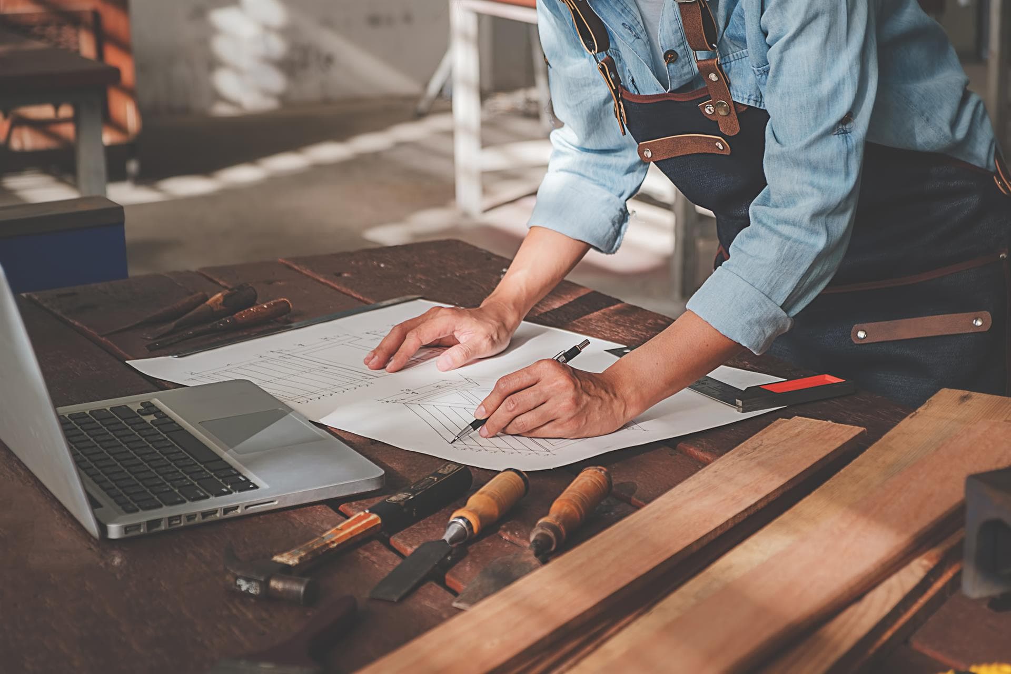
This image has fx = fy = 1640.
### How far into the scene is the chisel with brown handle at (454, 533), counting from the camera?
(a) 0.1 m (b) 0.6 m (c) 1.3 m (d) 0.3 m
c

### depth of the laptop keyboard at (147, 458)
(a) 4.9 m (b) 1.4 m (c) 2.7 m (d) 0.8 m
b

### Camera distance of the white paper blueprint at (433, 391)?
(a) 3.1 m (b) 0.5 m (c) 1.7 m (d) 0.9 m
c

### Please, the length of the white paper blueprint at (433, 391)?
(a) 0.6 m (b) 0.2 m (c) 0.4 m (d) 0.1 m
a

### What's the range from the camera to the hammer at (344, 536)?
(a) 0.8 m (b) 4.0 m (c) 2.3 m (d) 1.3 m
d

